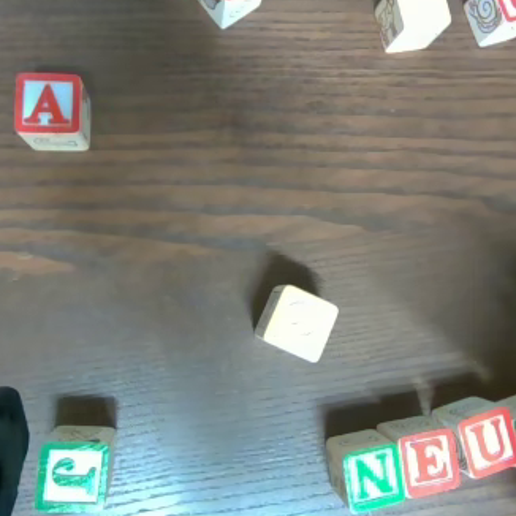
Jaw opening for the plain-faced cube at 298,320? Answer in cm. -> about 3.6 cm
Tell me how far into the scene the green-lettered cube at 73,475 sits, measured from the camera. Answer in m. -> about 0.230 m
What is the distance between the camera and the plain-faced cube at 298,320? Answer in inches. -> about 10.1 in
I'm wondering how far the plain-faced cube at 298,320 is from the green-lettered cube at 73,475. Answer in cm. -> about 12.5 cm
